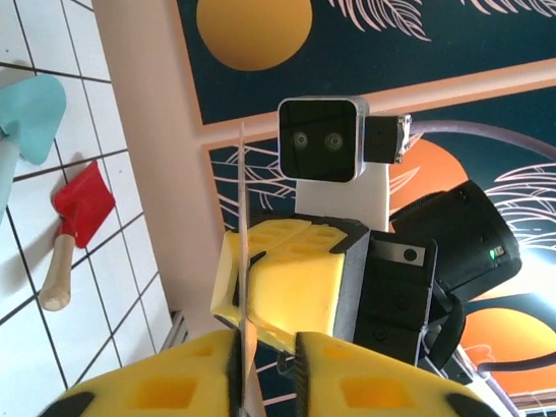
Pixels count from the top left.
What's the spatial distance between the spot at pixel (309, 42) and the red shovel seen at (78, 216) (inches)? Digits only. -> 17.2
Depth reading at the teal scoop seen at (2, 160) (inches)? Digits only. -> 11.9
From where this photo was taken, how far away is the red shovel seen at (78, 216) (inches)? Digits only. -> 16.3
